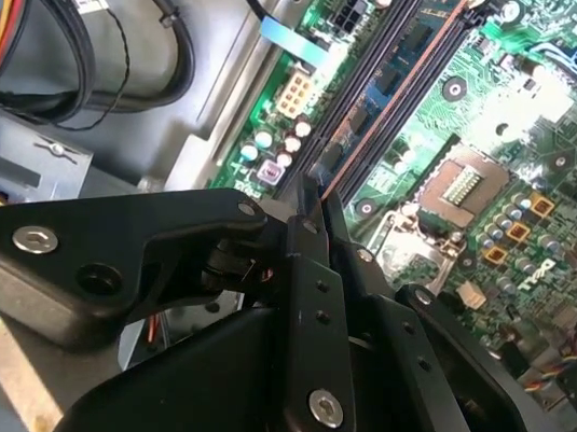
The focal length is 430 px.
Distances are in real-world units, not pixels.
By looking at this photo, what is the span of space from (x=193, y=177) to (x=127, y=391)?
178mm

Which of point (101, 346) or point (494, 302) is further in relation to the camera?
point (494, 302)

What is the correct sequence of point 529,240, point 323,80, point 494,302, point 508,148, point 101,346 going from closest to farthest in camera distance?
point 101,346, point 323,80, point 508,148, point 529,240, point 494,302

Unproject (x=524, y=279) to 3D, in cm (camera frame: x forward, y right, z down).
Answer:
(26.3, 14.8, 4.0)

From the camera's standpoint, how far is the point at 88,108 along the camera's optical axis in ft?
0.674

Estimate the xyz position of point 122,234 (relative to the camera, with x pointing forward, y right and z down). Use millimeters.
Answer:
(81, -31, 3)

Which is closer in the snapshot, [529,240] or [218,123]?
[218,123]

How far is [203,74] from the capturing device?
213mm

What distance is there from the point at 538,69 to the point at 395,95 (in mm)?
66

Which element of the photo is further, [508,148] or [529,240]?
[529,240]

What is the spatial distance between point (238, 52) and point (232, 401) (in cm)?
17.9

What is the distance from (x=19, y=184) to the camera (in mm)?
177

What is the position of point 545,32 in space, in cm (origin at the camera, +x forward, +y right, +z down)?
(19.3, 11.8, -8.5)

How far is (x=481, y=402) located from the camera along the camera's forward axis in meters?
0.091

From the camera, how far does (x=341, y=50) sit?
0.628 feet

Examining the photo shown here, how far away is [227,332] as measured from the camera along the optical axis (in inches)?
3.12

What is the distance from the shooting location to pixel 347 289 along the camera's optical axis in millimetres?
110

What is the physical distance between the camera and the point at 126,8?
0.646 feet

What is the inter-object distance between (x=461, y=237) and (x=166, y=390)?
217mm

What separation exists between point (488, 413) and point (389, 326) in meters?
0.028

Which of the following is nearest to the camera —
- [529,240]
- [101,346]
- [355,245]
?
[101,346]

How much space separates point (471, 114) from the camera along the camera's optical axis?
21.1 centimetres

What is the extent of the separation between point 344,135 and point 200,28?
8.6 centimetres
